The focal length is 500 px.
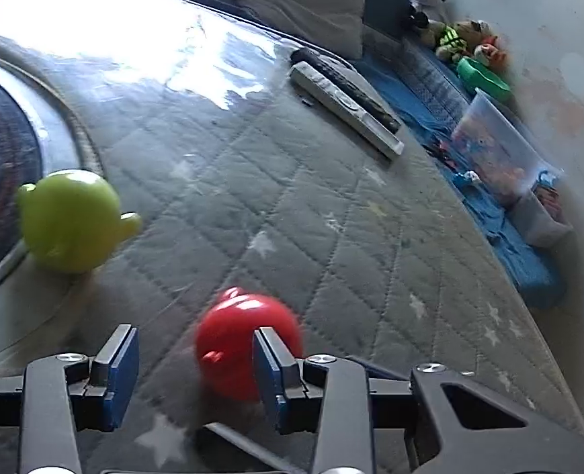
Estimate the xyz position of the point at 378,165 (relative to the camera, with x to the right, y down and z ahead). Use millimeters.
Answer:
(94, -75, 529)

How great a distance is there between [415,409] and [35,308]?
178 millimetres

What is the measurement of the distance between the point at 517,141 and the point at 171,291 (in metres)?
1.793

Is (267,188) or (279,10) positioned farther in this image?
(279,10)

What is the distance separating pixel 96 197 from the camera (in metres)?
0.211

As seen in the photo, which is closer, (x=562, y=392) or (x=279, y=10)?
(x=562, y=392)

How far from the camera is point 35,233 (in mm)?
202

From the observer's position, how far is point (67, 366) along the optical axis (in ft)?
0.314

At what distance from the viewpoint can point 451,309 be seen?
41.7 cm

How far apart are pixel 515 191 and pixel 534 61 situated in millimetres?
690

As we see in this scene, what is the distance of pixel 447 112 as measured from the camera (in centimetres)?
203.6

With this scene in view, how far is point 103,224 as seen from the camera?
0.214 metres

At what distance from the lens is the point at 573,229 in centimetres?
182.0

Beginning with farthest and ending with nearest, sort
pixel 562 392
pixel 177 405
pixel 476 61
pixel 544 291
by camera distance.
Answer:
pixel 476 61, pixel 544 291, pixel 562 392, pixel 177 405

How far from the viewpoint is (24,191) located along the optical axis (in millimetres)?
207

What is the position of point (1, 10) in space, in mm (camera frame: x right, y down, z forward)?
(-236, -192, 335)

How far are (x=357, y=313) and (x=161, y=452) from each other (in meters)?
0.177

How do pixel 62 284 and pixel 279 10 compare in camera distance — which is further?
pixel 279 10

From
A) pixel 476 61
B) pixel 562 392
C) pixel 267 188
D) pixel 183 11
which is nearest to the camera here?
pixel 267 188

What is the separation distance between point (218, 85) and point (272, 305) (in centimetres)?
29.0

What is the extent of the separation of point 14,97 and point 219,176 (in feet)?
0.504

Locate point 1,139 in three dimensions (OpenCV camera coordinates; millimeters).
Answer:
(-170, -57, 255)

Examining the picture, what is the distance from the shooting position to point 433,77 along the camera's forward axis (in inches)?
83.29
